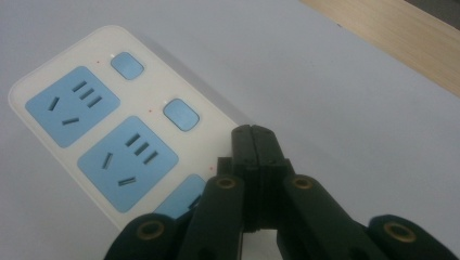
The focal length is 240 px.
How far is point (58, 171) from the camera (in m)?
0.131
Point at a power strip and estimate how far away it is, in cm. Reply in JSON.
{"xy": [131, 129], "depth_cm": 11.3}
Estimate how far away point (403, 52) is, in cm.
20.3
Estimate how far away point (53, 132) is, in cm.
11.0
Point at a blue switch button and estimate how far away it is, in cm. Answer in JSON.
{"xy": [127, 65], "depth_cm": 12.5}
